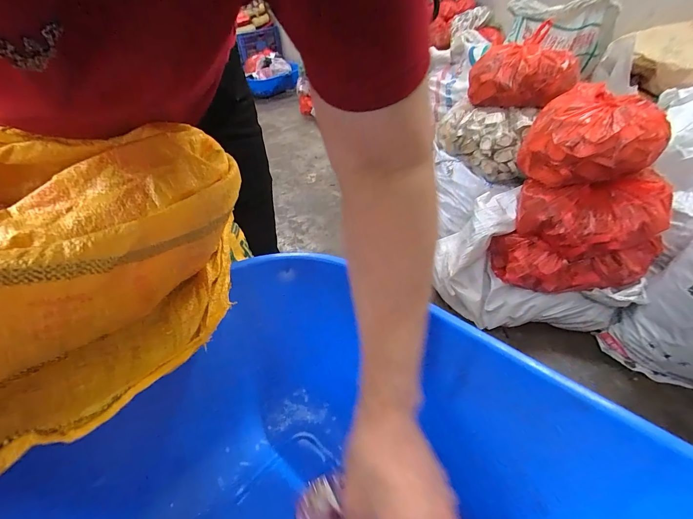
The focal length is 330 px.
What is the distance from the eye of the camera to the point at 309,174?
1.73m

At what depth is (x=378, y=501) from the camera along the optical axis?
21.3cm

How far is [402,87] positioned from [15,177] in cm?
42.8

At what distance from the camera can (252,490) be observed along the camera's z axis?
0.33m

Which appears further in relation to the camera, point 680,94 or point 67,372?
point 680,94

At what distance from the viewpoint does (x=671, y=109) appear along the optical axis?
1045 millimetres

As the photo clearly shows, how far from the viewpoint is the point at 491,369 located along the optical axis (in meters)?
0.26

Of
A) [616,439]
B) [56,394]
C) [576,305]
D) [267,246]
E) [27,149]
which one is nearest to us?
[616,439]

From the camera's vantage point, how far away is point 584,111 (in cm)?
77.6

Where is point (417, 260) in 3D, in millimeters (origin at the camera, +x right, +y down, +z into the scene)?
(51, 1, 235)

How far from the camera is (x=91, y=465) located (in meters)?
0.27

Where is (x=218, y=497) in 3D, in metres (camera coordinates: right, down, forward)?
(-0.127, 0.237, 0.325)

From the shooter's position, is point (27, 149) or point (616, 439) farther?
point (27, 149)

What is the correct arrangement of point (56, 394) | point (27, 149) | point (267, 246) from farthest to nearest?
point (267, 246) > point (27, 149) > point (56, 394)

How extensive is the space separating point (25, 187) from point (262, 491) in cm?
41.3

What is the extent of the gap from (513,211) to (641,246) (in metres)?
0.32

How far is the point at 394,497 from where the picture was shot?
212mm

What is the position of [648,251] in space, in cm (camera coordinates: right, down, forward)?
(81.2, -2.2, 87.7)

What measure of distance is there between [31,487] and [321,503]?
22.5 cm

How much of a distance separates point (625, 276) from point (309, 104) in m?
2.18

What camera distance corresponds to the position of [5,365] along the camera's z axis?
204 mm

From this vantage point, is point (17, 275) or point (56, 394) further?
point (56, 394)

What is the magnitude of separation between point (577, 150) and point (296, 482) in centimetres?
87.4
